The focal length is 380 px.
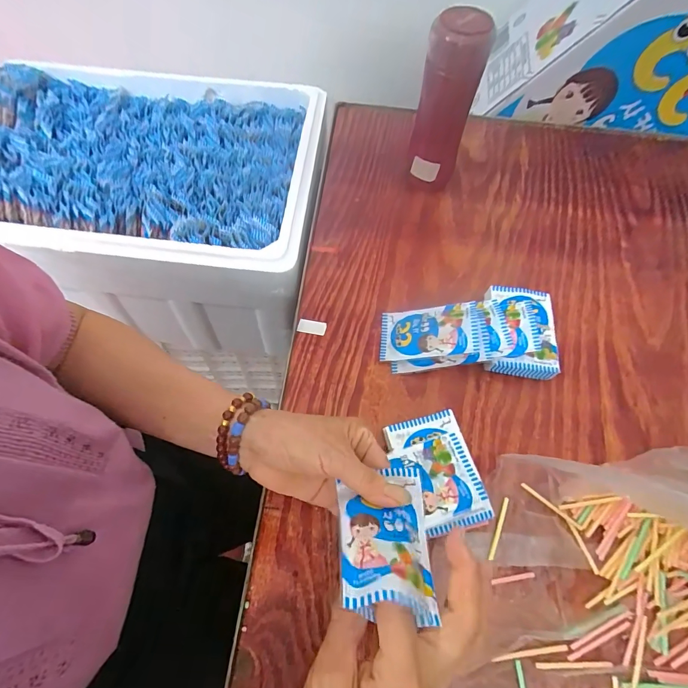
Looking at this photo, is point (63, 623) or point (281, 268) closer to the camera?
point (63, 623)

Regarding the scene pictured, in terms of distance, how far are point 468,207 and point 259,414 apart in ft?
1.415

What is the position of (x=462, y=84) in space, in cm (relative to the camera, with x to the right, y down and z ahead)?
(13.1, -28.6, 44.7)

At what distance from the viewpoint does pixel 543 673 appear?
290mm

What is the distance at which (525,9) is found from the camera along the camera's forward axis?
0.674 m

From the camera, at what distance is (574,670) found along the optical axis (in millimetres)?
291

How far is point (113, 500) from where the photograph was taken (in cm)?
27.6

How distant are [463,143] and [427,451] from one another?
49.9 centimetres

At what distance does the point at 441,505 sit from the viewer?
0.330 m

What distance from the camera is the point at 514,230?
54.0cm

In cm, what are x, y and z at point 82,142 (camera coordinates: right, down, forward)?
(-41.3, -31.6, 61.6)

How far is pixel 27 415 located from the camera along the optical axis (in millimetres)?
205

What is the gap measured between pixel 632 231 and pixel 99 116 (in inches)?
33.20

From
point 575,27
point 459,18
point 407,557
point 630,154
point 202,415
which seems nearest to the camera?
point 407,557

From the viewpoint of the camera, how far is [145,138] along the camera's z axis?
0.639 meters

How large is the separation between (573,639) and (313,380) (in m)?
0.317

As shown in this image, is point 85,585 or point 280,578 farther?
point 280,578

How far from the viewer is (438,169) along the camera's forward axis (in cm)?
53.7

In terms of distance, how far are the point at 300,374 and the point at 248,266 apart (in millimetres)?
153

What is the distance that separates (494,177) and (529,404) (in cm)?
35.4

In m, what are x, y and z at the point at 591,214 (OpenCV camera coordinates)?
(0.350, -0.181, 0.563)

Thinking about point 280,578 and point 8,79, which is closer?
point 280,578

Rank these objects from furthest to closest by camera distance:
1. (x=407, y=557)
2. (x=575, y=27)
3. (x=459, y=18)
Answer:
1. (x=575, y=27)
2. (x=459, y=18)
3. (x=407, y=557)
